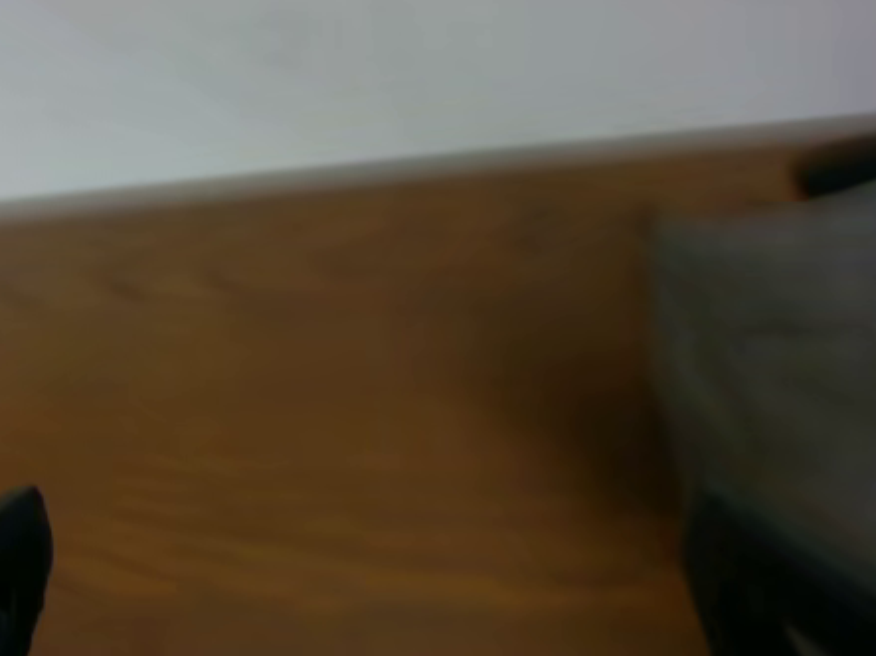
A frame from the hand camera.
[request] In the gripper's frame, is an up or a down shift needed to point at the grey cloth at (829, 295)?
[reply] Move down.
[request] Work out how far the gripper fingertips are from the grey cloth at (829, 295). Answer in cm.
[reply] 37.8 cm, roughly.
